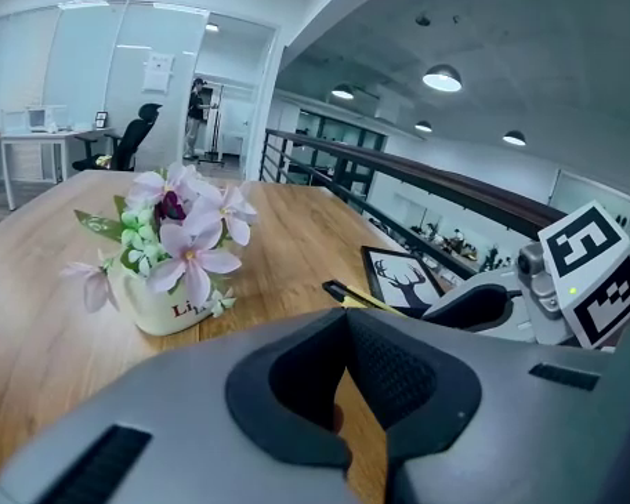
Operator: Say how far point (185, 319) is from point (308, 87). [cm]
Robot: 623
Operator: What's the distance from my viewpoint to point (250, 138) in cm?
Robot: 272
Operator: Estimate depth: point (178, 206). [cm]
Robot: 17
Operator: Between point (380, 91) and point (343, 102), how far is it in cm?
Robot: 110
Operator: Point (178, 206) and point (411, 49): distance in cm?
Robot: 492
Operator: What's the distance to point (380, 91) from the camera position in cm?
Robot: 441
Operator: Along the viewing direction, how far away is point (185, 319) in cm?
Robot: 23
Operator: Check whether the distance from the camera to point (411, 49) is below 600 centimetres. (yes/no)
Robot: yes
